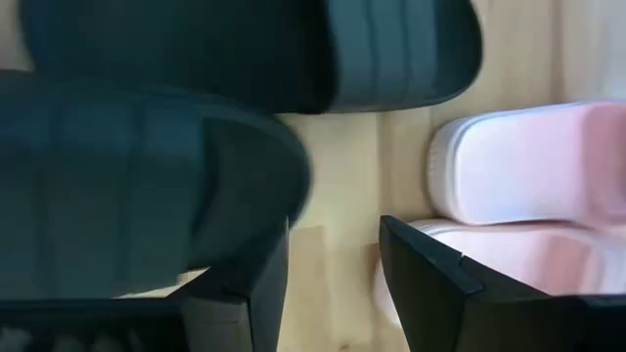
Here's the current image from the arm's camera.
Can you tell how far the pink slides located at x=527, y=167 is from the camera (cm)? I'd say 23.1 centimetres.
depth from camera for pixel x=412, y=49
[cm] 15.7 centimetres or so.
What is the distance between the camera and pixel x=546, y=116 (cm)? 23.2 centimetres from the camera.
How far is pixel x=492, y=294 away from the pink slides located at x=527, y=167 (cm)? That's roughly 21.6 centimetres.
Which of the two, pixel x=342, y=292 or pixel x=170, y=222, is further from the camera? The farther one is pixel x=342, y=292.
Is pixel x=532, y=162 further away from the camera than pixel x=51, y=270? Yes
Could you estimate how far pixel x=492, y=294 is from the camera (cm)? 5.7 centimetres.
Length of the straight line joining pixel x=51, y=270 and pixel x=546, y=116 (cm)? About 30.3 centimetres.
